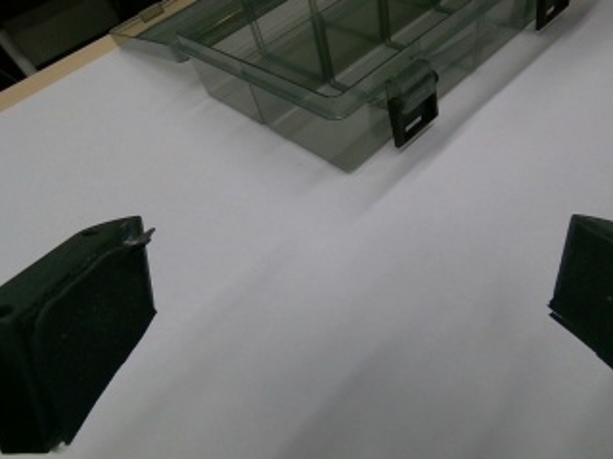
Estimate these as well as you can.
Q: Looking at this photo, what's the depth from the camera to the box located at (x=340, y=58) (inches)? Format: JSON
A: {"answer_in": 9.2}
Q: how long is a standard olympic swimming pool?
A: 50 metres
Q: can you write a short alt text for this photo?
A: a clear grey divided organizer with black latches sits on a white surface, with dark gripper fingers in the foreground.
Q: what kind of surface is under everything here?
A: a plain white tabletop or sheet
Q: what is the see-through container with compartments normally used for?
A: it's normally used for sorting and storing small items.
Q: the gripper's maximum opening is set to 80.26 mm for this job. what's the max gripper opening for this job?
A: the maximum gripper opening is 80.26 mm.
